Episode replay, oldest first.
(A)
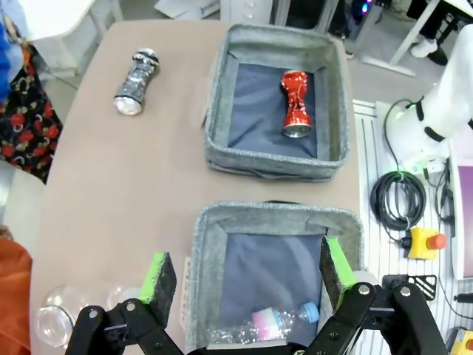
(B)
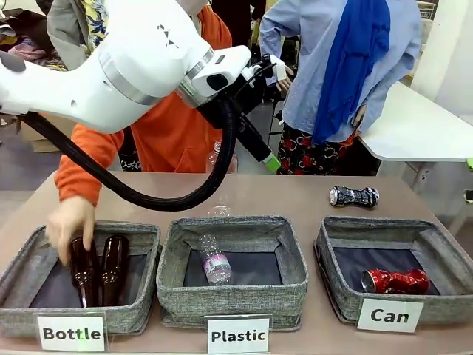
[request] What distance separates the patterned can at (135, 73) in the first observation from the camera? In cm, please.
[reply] 46.1 cm
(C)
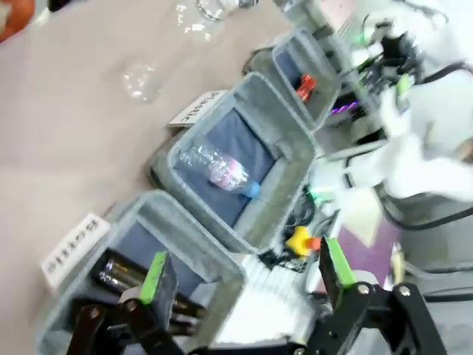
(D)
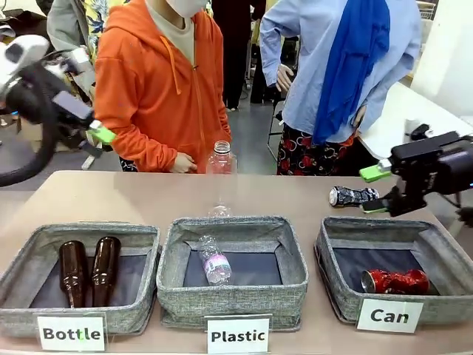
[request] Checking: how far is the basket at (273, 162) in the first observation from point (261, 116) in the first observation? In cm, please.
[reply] 13.3 cm
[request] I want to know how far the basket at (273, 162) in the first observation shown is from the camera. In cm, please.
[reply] 38.5 cm
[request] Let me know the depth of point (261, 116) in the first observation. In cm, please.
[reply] 48.2 cm
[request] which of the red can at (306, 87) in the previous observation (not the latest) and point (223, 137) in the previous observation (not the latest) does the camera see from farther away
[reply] the red can at (306, 87) in the previous observation (not the latest)
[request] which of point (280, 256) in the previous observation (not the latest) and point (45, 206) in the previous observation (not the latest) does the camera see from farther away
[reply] point (280, 256) in the previous observation (not the latest)
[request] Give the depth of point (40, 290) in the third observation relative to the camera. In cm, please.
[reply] 27.3 cm
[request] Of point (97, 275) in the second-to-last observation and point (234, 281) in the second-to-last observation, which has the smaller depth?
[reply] point (97, 275) in the second-to-last observation
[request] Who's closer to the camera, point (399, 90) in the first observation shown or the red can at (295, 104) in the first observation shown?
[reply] the red can at (295, 104) in the first observation shown
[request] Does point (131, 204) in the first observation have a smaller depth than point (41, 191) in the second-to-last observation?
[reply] no
